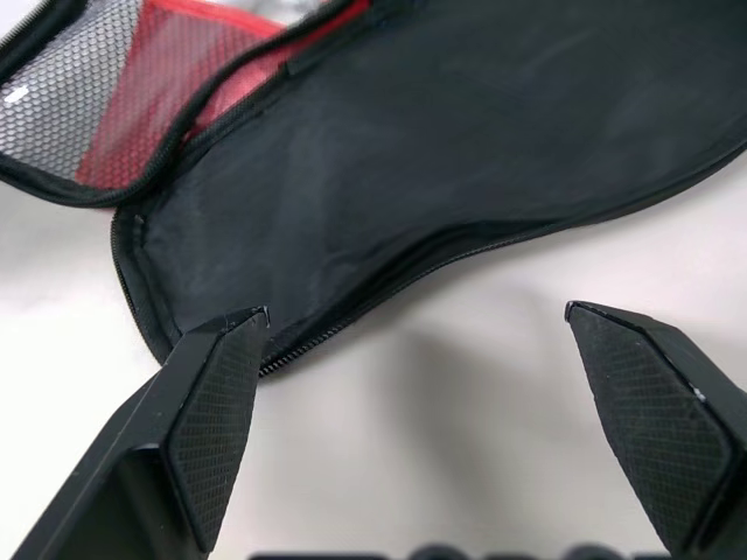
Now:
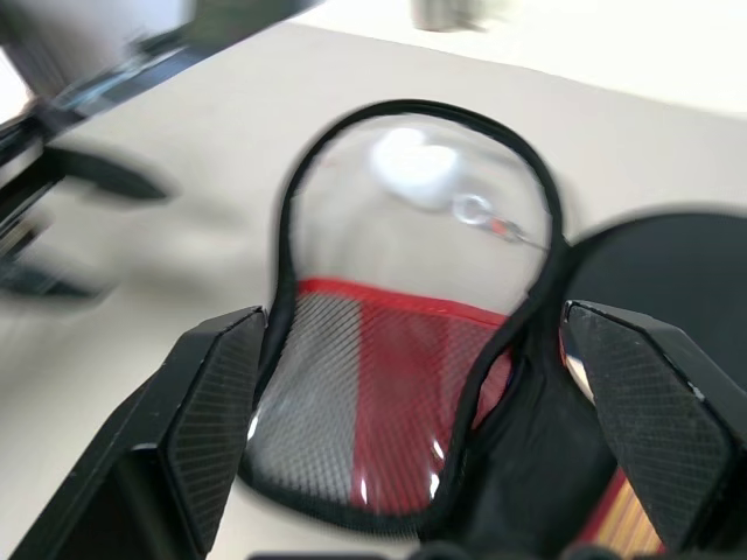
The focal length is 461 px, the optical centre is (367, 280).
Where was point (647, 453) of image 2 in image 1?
on the gripper
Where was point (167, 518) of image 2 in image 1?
on the gripper
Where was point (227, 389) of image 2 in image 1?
on the gripper
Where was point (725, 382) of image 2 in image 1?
on the gripper
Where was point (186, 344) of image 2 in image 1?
on the gripper
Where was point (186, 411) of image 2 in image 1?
on the gripper
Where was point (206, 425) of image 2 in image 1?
on the gripper
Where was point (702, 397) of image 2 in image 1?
on the gripper
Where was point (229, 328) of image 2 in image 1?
on the gripper
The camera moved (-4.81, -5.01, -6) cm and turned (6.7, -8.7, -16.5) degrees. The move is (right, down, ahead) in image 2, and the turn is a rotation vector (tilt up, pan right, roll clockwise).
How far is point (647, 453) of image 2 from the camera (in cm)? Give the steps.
In image 1: it moves with the camera, so can't triangulate
Estimated depth ≈ 7.6 cm
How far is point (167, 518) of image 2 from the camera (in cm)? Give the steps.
In image 1: it moves with the camera, so can't triangulate
Estimated depth ≈ 6.4 cm
